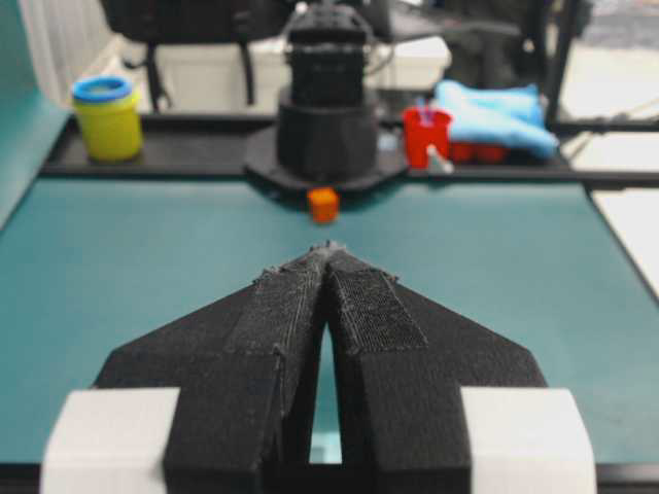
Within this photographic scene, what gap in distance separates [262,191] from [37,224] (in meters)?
0.233

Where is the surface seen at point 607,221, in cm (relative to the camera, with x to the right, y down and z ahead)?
(29.7, -2.1, 67.1)

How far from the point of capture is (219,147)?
2.640ft

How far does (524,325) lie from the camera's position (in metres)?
0.517

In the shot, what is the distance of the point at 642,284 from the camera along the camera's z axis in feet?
1.873

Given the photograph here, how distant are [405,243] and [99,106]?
369mm

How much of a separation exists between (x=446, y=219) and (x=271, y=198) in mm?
187

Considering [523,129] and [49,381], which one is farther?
[523,129]

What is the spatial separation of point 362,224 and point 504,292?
0.164m

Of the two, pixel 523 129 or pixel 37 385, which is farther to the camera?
pixel 523 129

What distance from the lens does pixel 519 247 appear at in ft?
2.049

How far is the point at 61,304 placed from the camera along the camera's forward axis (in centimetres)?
53.9

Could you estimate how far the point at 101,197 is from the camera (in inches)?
28.07

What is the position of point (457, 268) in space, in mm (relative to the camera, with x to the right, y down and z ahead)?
(127, 23, 594)

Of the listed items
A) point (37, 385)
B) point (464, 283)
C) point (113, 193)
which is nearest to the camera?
point (37, 385)

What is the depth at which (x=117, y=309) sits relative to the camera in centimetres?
53.4

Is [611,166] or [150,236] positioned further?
[611,166]

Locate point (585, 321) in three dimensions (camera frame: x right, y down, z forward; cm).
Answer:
(21.4, 6.3, 52.2)

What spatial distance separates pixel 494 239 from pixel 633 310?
5.78 inches

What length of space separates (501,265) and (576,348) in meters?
0.124

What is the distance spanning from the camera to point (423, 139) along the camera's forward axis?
0.716 m

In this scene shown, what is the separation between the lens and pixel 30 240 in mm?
630

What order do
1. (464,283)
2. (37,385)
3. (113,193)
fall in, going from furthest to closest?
(113,193) → (464,283) → (37,385)
